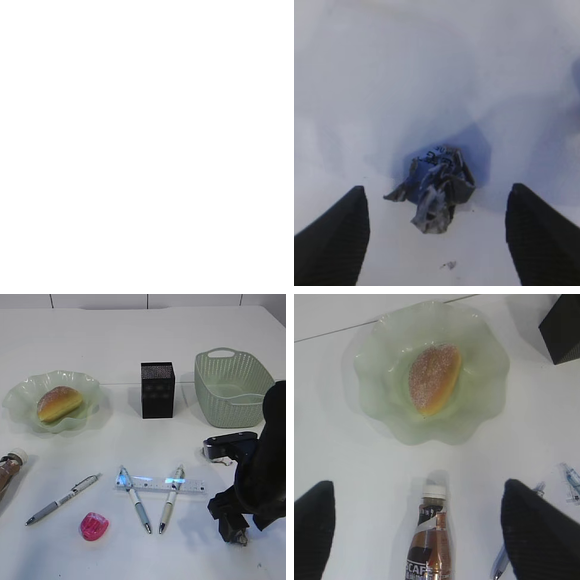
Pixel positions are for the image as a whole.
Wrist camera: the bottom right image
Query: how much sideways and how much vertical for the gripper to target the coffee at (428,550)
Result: Right: 1.5 centimeters; down: 21.1 centimeters.
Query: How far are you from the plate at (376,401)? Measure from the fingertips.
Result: 32.9 centimeters.
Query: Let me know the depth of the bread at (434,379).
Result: 41.3 centimeters.
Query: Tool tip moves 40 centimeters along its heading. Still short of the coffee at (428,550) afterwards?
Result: No.
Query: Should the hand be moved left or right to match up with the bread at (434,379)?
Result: Right.
